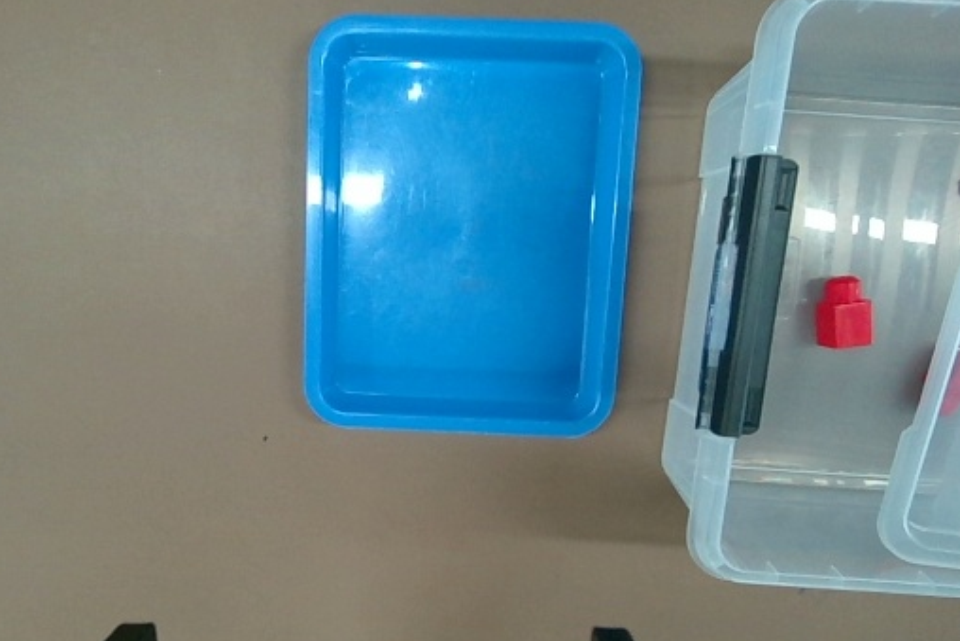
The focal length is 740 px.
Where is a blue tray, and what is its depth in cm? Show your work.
Position in the image: (475, 140)
Endpoints: (464, 429), (476, 21)
Apparent size = √((476 - 464)² + (429 - 21)²) = 408 px
Real size ≈ 32.8 cm
Distance from the camera = focal length × real size / apparent size = 740 × 32.8 / 408 = 59.5 cm
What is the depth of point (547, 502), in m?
0.671
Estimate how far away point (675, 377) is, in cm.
64.7
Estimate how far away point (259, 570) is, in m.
0.690
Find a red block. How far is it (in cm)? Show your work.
Position in the image: (843, 314)
Endpoints: (844, 277), (844, 346)
Apparent size = 346 - 277 = 69 px
Real size ≈ 5.8 cm
Distance from the camera = focal length × real size / apparent size = 740 × 5.8 / 69 = 62.2 cm
